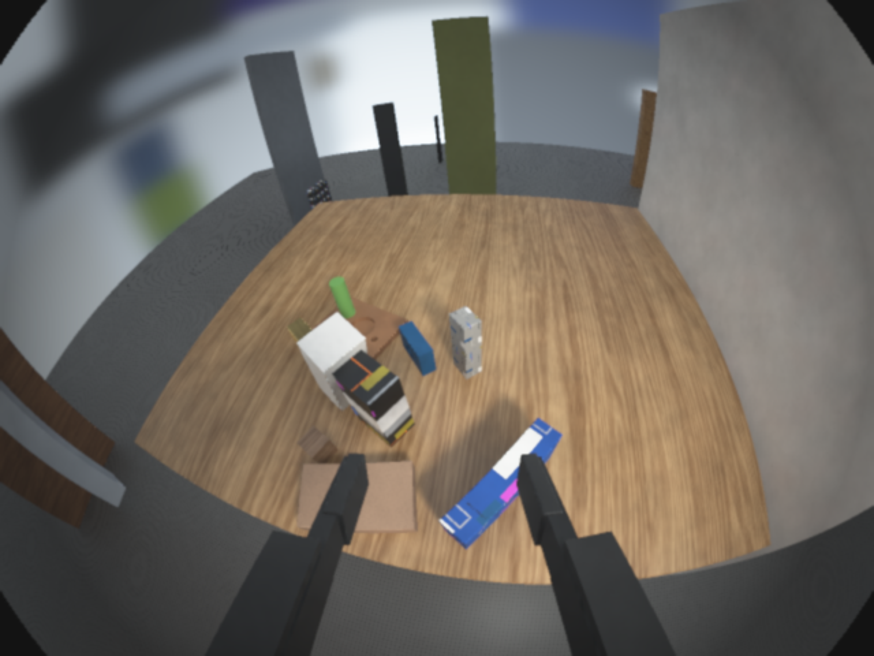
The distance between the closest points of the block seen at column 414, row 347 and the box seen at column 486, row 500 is 158 mm.
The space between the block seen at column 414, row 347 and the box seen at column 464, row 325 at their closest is 25 mm.
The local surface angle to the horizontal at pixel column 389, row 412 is 90°.
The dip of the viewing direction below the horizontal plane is 45°.
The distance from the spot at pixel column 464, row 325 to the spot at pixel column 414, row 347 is 86 mm.
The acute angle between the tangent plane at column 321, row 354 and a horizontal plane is 15°.
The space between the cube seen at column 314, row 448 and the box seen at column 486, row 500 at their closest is 159 mm.
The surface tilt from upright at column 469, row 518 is 90°.
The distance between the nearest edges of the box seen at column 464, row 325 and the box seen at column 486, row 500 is 118 mm.
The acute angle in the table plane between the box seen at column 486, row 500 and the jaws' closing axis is 45°.
